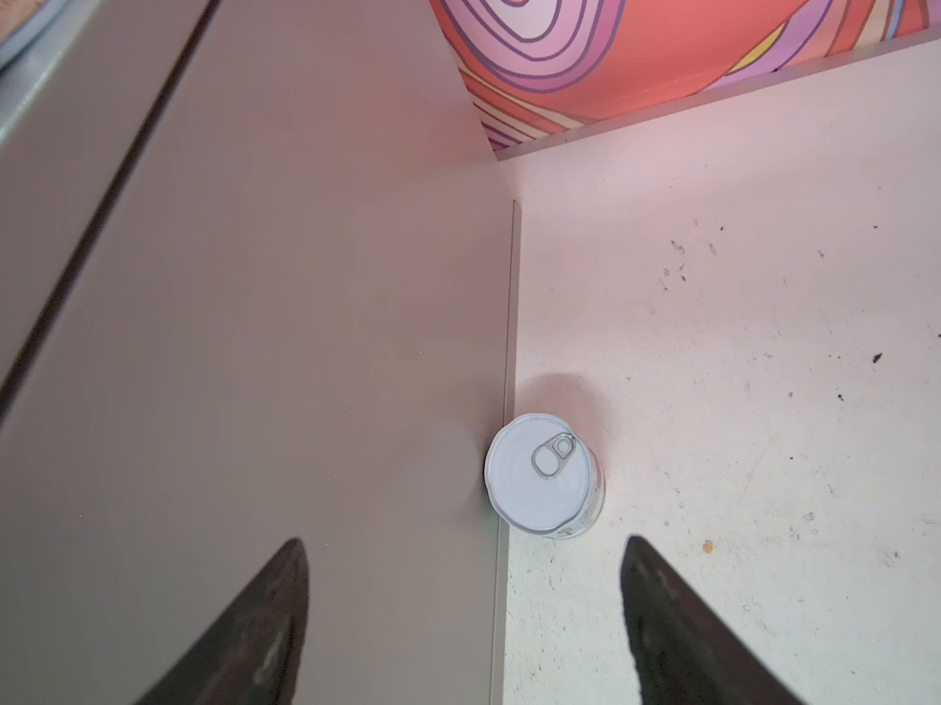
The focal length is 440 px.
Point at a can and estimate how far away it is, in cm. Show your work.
Location: (545, 477)
Endpoints: (500, 516), (584, 444)
Apparent span = √((584 - 500)² + (516 - 444)²) = 111 px
Physical span ≈ 7.4 cm
Distance from the camera = focal length · physical span / apparent span = 440 · 7.4 / 111 = 29.3 cm
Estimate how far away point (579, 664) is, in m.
0.30
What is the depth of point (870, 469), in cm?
28.0
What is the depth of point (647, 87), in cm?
48.1
